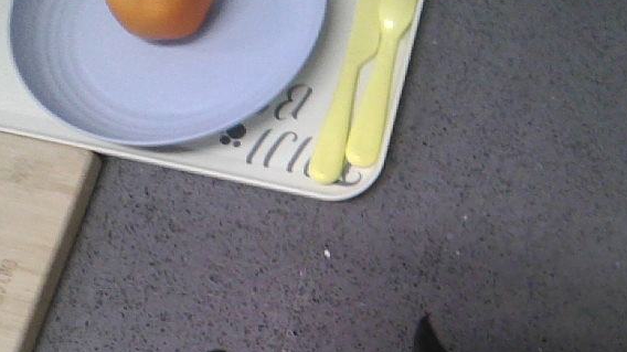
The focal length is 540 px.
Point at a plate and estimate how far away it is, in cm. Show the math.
Pixel: (128, 89)
Endpoints: (17, 66), (301, 66)
Span in the image = 301 - 17 = 284 px
Physical span ≈ 19.5 cm
Distance = focal length × physical span / span in the image = 540 × 19.5 / 284 = 37.1 cm
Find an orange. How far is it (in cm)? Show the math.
Pixel: (155, 12)
Endpoints: (113, 12), (206, 12)
Span in the image = 206 - 113 = 93 px
Physical span ≈ 6.1 cm
Distance = focal length × physical span / span in the image = 540 × 6.1 / 93 = 35.4 cm
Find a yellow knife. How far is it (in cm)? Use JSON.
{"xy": [327, 164], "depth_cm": 36.3}
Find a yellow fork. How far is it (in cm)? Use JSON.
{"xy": [355, 150], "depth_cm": 36.3}
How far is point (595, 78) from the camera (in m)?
0.38
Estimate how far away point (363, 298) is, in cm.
34.5
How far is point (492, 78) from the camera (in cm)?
38.0
